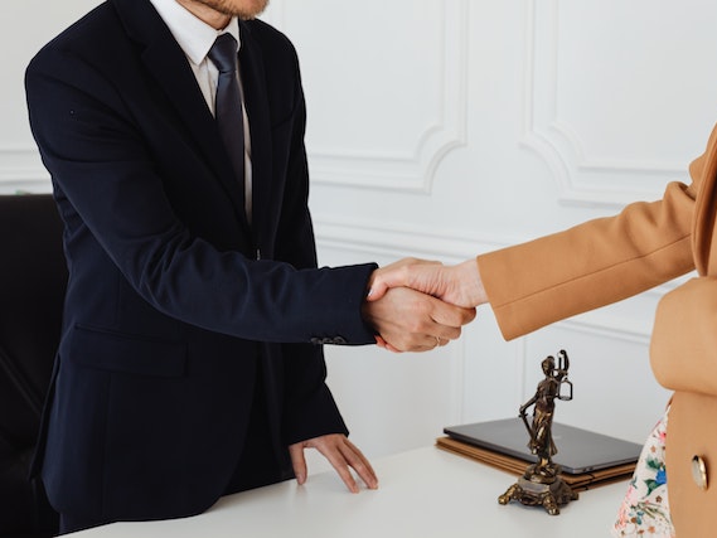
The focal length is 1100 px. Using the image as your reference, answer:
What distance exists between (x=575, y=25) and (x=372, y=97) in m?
0.78

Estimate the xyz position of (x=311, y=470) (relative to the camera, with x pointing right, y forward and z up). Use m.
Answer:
(-0.15, 3.60, -0.66)

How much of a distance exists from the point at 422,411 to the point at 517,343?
0.45 m

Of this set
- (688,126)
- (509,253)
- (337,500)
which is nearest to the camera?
(509,253)

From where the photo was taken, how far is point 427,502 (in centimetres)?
179

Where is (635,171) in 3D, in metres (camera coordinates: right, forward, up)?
(0.60, 2.38, 0.21)

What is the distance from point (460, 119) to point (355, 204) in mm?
501

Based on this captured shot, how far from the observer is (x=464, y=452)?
206cm

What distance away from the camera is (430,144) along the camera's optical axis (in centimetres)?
292

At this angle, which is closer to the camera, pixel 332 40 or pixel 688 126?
pixel 688 126

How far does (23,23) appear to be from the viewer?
394 cm

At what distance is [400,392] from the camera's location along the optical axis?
3.15 meters

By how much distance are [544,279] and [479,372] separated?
4.68 feet

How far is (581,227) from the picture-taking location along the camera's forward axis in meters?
1.49

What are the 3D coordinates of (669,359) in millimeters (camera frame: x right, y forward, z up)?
(322, 1136, -94)

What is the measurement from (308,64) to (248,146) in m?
1.48

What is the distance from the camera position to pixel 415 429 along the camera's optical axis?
311 centimetres

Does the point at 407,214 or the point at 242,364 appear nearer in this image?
the point at 242,364

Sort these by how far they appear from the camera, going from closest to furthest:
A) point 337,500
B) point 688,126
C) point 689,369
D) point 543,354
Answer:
1. point 689,369
2. point 337,500
3. point 688,126
4. point 543,354

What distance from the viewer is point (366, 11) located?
10.2 ft

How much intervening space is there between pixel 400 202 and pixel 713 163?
6.22 ft

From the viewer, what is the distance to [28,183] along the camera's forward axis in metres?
4.02

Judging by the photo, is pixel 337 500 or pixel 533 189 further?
pixel 533 189
